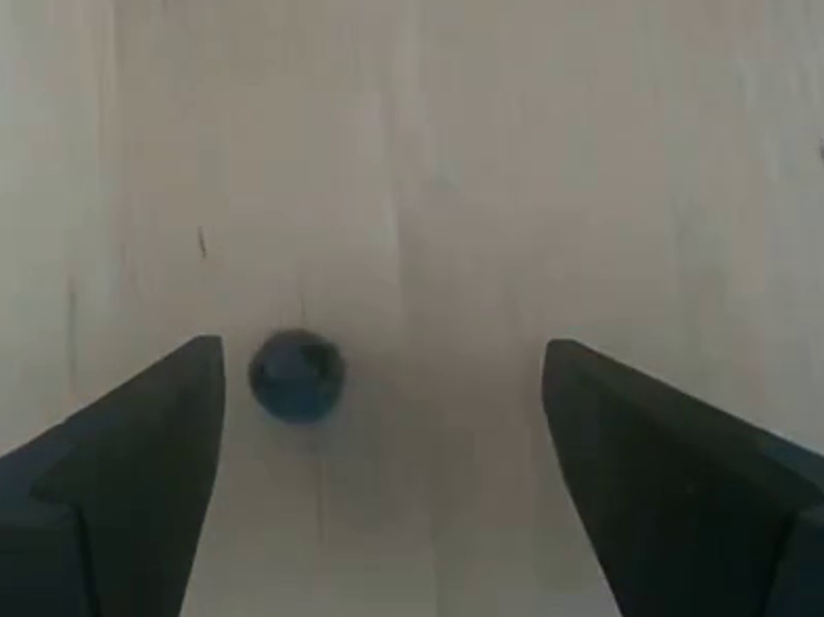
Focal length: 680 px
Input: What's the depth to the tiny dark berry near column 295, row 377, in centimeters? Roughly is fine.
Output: 11 centimeters
